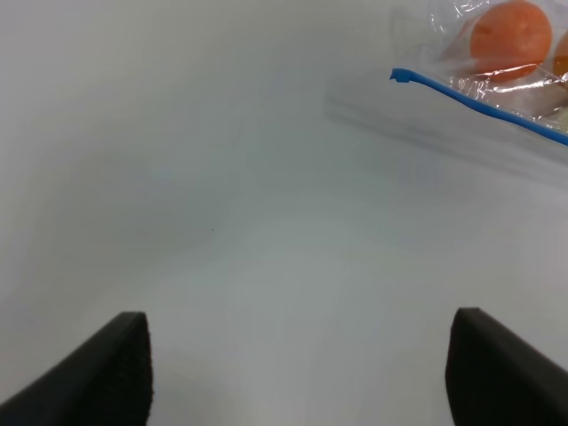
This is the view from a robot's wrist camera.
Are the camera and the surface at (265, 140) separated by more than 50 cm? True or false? False
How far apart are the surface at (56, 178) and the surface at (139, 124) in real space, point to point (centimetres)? roughly 7.4 cm
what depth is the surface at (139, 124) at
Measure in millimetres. Maybe 426 mm.
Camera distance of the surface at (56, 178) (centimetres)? That's 39.8 cm.
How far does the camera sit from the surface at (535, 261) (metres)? About 0.391 m from the camera.
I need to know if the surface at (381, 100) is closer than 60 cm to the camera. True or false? True
